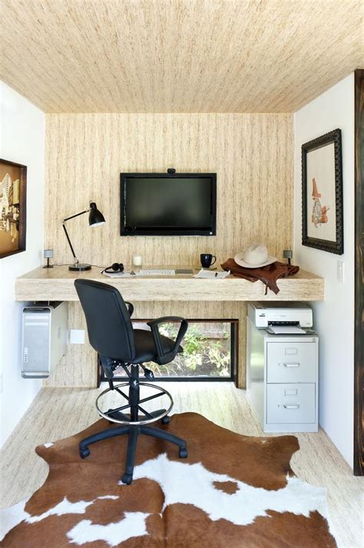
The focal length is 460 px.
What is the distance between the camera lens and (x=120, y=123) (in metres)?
3.88

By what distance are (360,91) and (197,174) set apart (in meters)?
1.51

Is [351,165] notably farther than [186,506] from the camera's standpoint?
Yes

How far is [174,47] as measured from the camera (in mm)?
2359

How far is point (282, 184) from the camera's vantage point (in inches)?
155

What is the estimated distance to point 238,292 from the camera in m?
3.32

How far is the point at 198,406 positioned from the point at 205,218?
1536mm

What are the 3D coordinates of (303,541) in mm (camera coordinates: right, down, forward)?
(555, 1219, 2086)

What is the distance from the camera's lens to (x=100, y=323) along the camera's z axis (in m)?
2.66

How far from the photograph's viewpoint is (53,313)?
3.40 meters

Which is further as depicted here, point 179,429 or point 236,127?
point 236,127

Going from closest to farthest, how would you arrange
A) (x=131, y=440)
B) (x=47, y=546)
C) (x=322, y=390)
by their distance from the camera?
(x=47, y=546) < (x=131, y=440) < (x=322, y=390)

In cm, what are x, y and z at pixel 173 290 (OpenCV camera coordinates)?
(-6, 12, 333)

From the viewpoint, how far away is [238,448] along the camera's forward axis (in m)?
2.91

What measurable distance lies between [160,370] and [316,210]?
1.95 metres

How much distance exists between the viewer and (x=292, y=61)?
2.55m

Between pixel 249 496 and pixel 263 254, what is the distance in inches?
67.6

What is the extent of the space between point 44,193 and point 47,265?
0.63 m

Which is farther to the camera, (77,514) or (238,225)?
(238,225)

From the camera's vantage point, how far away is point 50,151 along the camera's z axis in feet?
12.8

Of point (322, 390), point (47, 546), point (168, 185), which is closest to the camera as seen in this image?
point (47, 546)

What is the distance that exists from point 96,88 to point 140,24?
3.59 feet

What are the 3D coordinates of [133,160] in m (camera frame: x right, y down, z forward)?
(-0.42, -0.97, 3.91)
